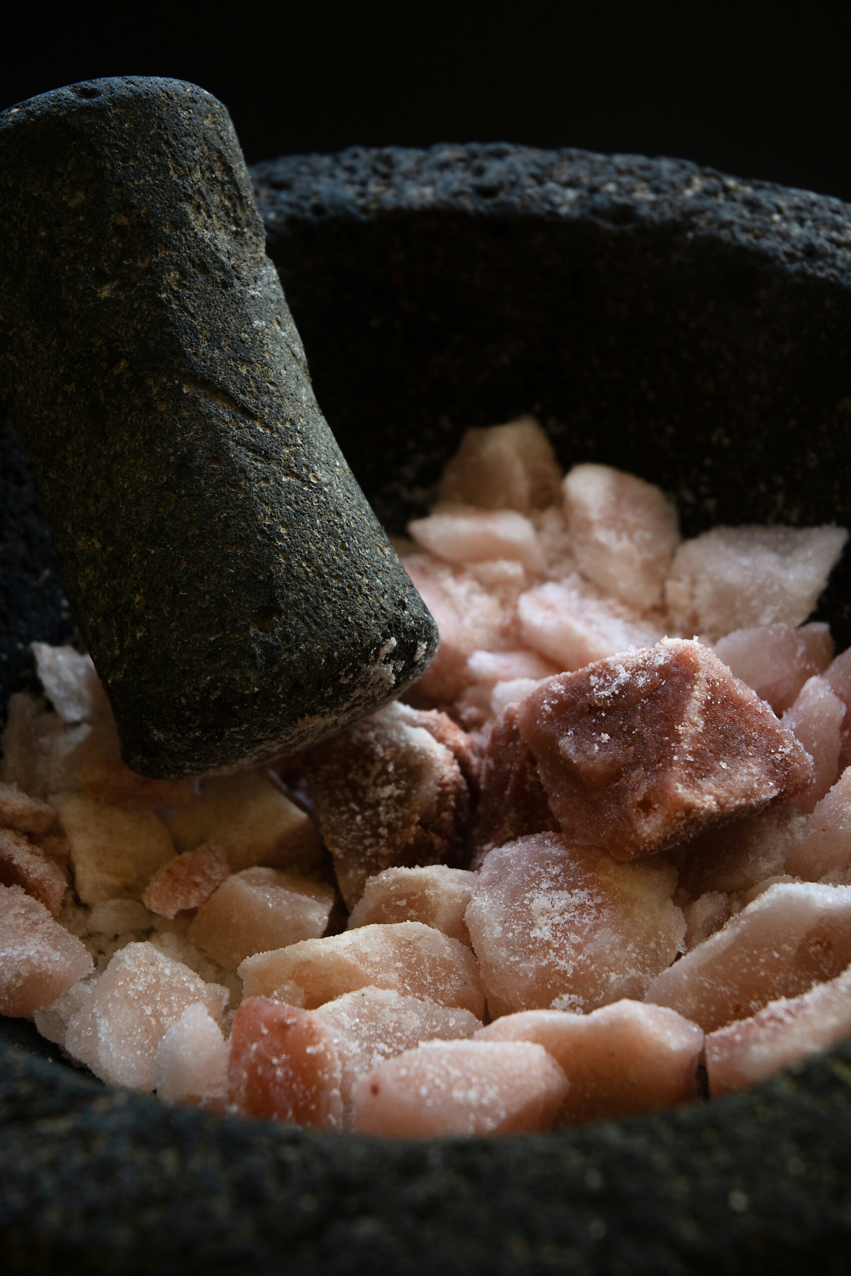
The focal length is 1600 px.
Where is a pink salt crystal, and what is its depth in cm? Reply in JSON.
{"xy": [657, 748], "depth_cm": 18.9}
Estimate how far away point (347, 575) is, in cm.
20.2
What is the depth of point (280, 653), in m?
0.193
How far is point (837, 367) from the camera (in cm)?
23.0
